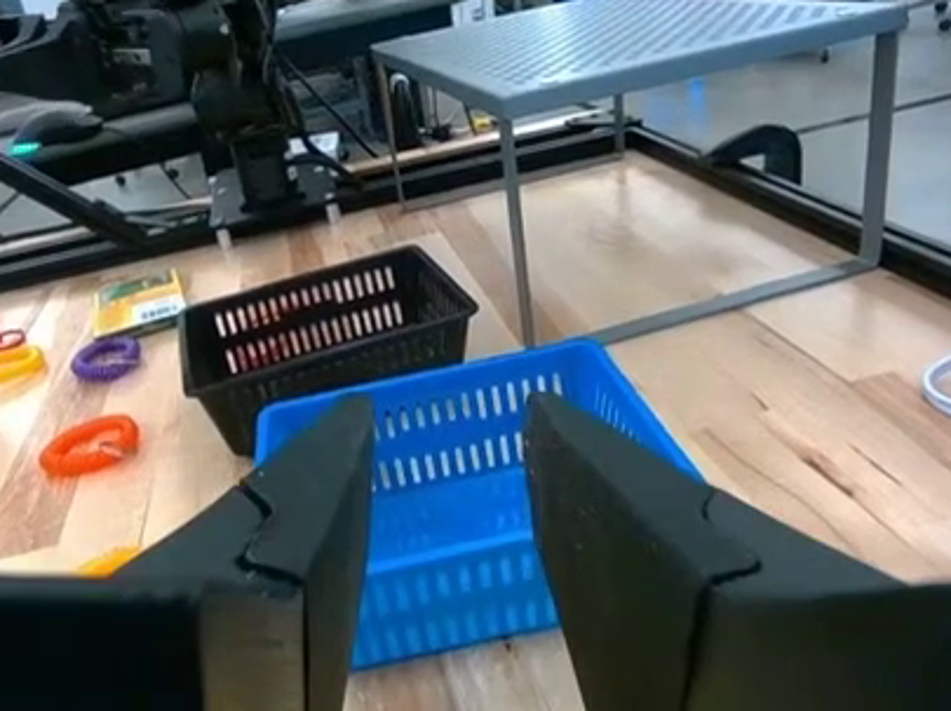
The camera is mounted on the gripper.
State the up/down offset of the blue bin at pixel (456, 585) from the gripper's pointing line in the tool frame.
Down 12.2 cm

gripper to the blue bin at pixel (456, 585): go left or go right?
Right

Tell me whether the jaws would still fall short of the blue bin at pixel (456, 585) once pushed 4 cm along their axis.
Yes

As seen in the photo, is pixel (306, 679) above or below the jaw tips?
Below

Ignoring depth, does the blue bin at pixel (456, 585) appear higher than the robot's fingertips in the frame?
No

